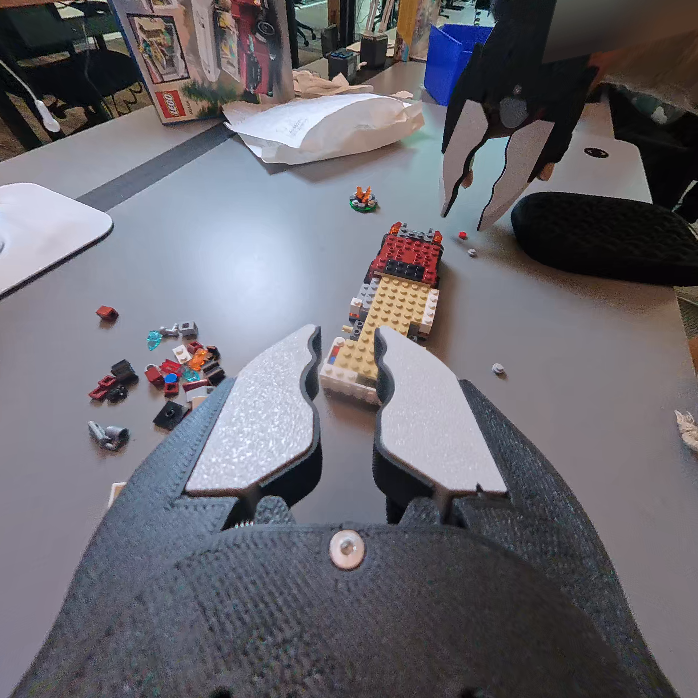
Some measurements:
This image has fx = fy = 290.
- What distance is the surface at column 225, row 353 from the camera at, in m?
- It's 0.221 m away.
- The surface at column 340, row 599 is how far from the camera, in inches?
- Approximately 1.7 in.
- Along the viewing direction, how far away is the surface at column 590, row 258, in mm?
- Estimated at 276 mm.
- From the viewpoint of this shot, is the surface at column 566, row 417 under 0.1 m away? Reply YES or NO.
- NO
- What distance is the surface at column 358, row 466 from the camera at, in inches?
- The camera is 7.0 in from the surface at column 358, row 466.
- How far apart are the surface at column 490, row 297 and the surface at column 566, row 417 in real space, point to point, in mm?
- 115 mm
